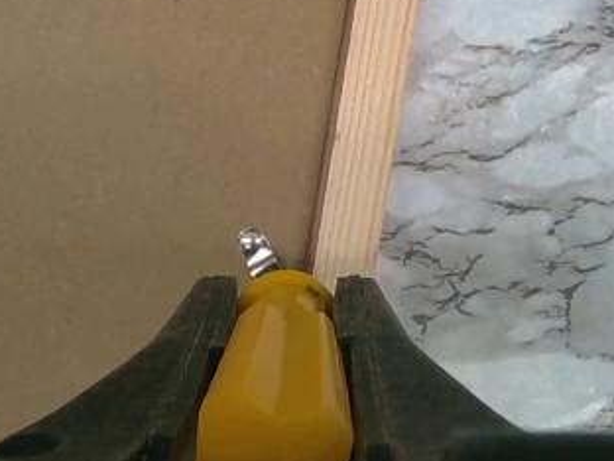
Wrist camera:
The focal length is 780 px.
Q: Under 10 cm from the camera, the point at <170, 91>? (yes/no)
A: no
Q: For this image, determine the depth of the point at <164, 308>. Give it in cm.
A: 20.3
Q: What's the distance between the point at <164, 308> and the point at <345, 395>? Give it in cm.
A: 11.9
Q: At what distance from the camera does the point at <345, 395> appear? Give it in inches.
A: 3.6
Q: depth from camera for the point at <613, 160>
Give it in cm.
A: 21.0
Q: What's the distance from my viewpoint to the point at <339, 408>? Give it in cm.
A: 8.5
